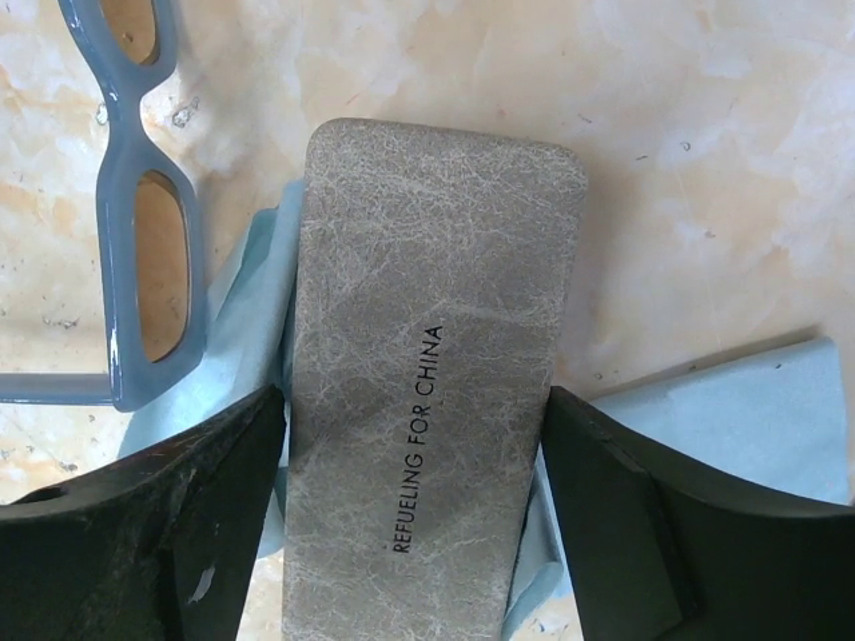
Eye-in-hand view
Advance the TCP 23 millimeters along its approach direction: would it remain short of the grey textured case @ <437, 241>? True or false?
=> false
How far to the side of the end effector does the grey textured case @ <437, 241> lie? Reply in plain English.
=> To line the gripper up with the grey textured case @ <437, 241>, it needs to move 6 millimeters right.
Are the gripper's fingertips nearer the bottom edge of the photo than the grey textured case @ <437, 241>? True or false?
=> True.
